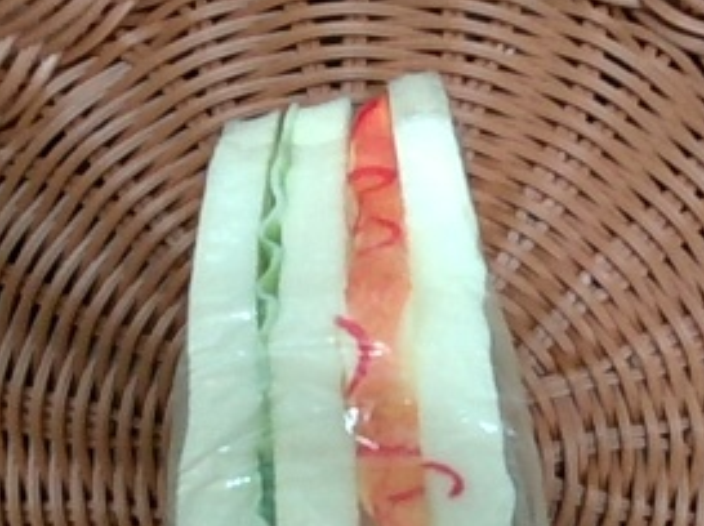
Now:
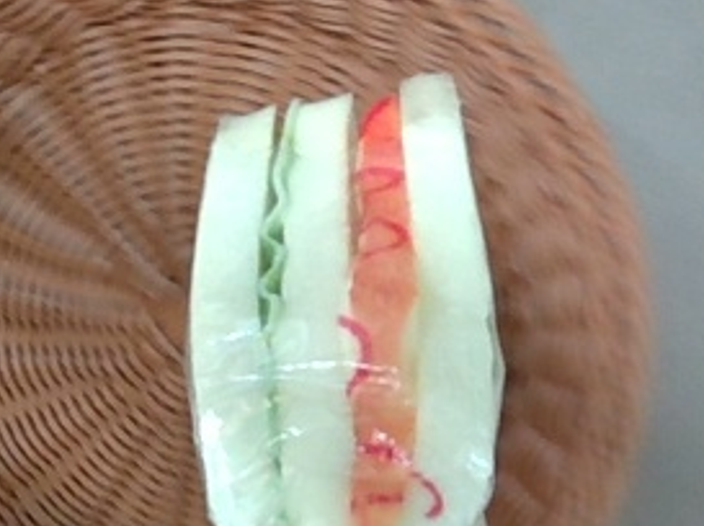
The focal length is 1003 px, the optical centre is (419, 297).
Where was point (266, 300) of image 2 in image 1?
moved
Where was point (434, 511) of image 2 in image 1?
moved
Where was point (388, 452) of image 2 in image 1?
moved
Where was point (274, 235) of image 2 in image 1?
moved
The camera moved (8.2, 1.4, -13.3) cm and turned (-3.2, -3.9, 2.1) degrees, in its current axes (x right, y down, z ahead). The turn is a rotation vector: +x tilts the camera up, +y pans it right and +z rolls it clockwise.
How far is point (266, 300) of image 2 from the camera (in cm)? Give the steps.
Match in image 1: it moved, so can't triangulate
Depth ≈ 15.6 cm
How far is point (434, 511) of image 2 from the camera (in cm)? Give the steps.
Match in image 1: it moved, so can't triangulate
Depth ≈ 13.6 cm
